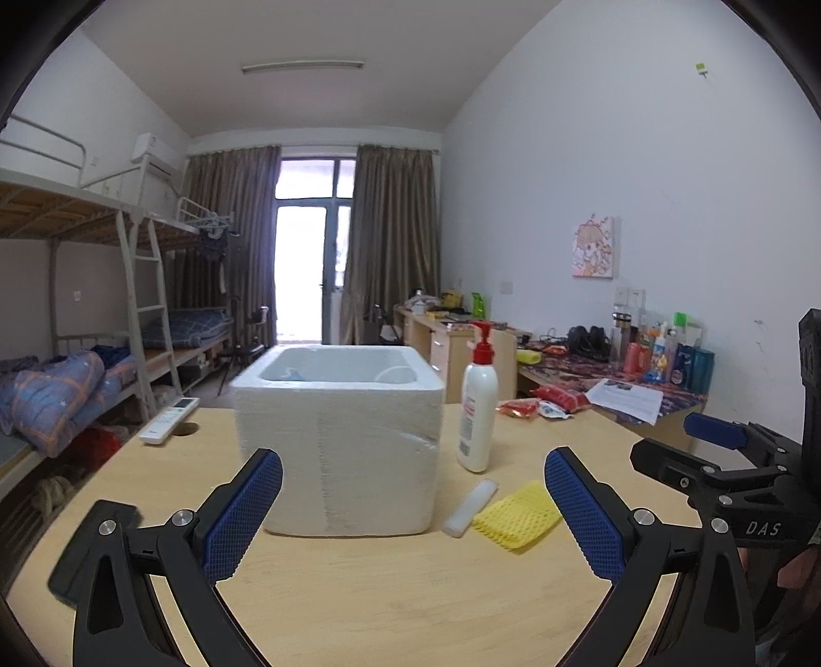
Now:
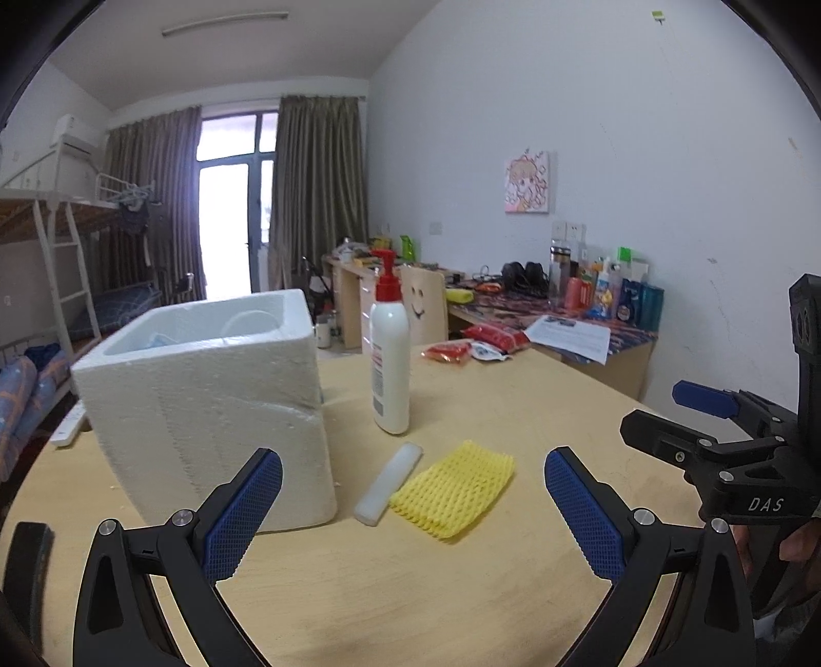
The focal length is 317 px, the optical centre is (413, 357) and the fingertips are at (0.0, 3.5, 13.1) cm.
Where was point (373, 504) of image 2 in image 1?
[460, 521]
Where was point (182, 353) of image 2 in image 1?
[351, 389]
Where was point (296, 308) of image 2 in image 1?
[420, 365]
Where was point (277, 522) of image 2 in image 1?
[382, 527]
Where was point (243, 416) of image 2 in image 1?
[385, 441]
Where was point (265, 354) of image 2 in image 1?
[411, 398]
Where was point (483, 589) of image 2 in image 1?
[542, 587]
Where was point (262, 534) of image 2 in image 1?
[366, 537]
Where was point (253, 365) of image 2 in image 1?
[401, 404]
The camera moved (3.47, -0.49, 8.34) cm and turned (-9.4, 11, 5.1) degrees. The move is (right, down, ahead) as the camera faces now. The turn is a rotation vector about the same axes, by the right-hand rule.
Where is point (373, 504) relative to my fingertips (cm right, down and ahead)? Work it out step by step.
Same point in image 1: (460, 521)
Lens distortion: too large to triangulate
Depth: about 24.2 cm
Right of the camera: about -3.3 cm
Down from the camera: about 12.2 cm
Offset = (right, down, depth) - fingertips = (-3.3, 12.2, 24.2) - (0.0, 3.5, 13.1) = (-3.3, 8.7, 11.1) cm
Between the fingers? no
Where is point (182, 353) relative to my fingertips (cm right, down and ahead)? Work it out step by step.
Same point in image 1: (351, 389)
Lens distortion: too large to triangulate
Depth: about 14.1 cm
Right of the camera: about -12.7 cm
Down from the camera: about -0.2 cm
Offset = (right, down, depth) - fingertips = (-12.7, -0.2, 14.1) - (0.0, 3.5, 13.1) = (-12.7, -3.7, 1.0) cm
Between the fingers? no
